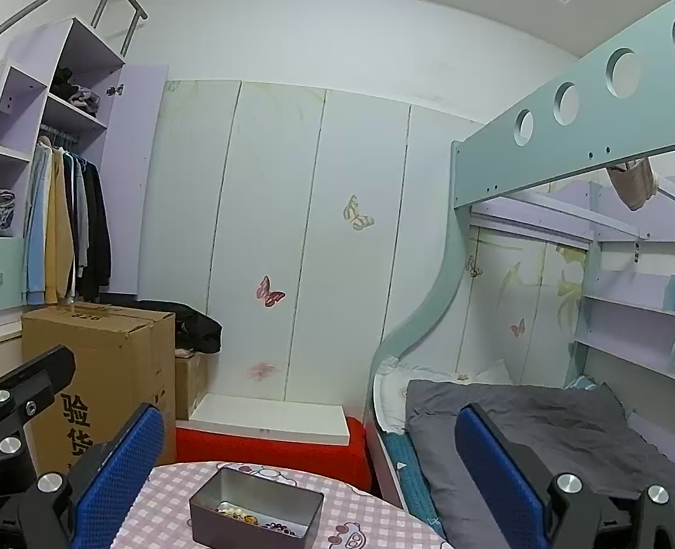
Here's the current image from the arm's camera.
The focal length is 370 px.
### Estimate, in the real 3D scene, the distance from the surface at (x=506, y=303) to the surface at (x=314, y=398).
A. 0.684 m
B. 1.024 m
B

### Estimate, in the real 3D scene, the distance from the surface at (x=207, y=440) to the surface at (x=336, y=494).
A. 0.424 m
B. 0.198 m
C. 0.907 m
C

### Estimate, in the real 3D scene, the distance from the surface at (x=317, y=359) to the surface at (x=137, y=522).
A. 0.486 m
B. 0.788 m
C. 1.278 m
C

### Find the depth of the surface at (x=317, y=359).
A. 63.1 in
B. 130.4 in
A

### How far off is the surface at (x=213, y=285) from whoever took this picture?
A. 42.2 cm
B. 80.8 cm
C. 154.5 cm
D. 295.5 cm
C

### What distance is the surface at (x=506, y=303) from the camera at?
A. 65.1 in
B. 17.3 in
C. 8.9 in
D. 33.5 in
A

